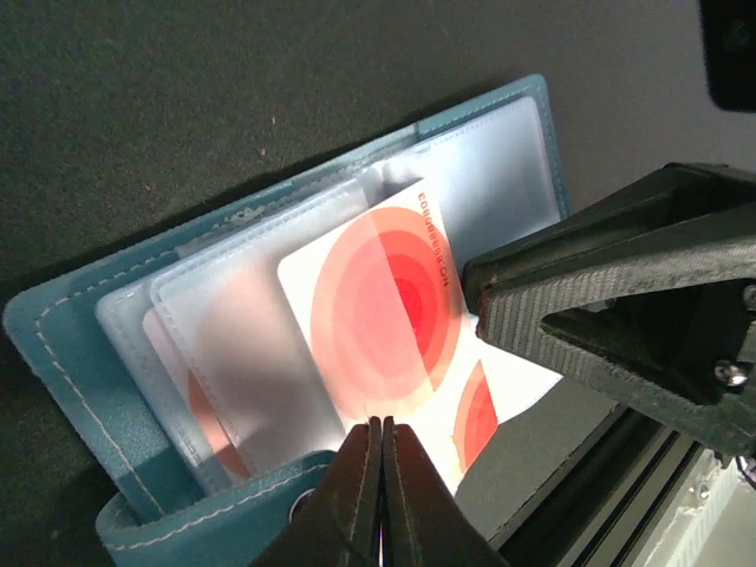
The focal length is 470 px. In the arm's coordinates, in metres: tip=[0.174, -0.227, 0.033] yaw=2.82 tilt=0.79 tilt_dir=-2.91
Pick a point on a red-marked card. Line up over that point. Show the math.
Red-marked card: at (373, 292)
Going straight down, the gripper lands at: (341, 427)
Error right in the image ≈ 0.010 m
Error up in the image ≈ 0.031 m
Image right, in the arm's axes = (cos(yaw), sin(yaw)) = (cos(2.82), sin(2.82)) = (-0.949, 0.316)
Image up, in the arm's axes = (-sin(yaw), cos(yaw)) = (-0.316, -0.949)
Move = error right × image right + error up × image up = 0.010 × (-0.949, 0.316) + 0.031 × (-0.316, -0.949) = (-0.019, -0.026) m
Target = tip + move = (0.174, -0.227) + (-0.019, -0.026) = (0.155, -0.253) m
Distance to move = √((-0.019)² + (-0.026)²) = 0.032 m
Lined up before the move (within 0.02 m)? 0.032 ≥ 0.02, so no
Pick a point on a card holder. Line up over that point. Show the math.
Card holder: at (161, 507)
Going straight down, the gripper lands at: (341, 427)
Error right in the image ≈ -0.037 m
Error up in the image ≈ -0.010 m
Image right, in the arm's axes = (cos(yaw), sin(yaw)) = (cos(2.82), sin(2.82)) = (-0.949, 0.316)
Image up, in the arm's axes = (-sin(yaw), cos(yaw)) = (-0.316, -0.949)
Move = error right × image right + error up × image up = -0.037 × (-0.949, 0.316) + (-0.010) × (-0.316, -0.949) = (0.038, -0.002) m
Target = tip + move = (0.174, -0.227) + (0.038, -0.002) = (0.212, -0.229) m
Distance to move = √(0.038² + (-0.002)²) = 0.038 m
Lined up before the move (within 0.02 m)? 0.038 ≥ 0.02, so no
